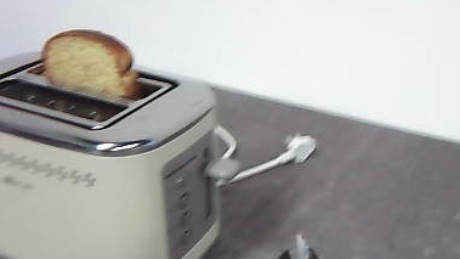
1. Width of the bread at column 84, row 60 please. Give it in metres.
Looks like 0.058 m.
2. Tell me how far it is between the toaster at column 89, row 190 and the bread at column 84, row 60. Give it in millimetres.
That's roughly 144 mm.
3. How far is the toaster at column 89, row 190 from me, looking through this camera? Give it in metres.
It's about 0.450 m away.
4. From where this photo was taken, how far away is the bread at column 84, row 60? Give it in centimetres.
The depth is 52.3 cm.
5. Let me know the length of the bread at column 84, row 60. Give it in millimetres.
It's about 92 mm long.
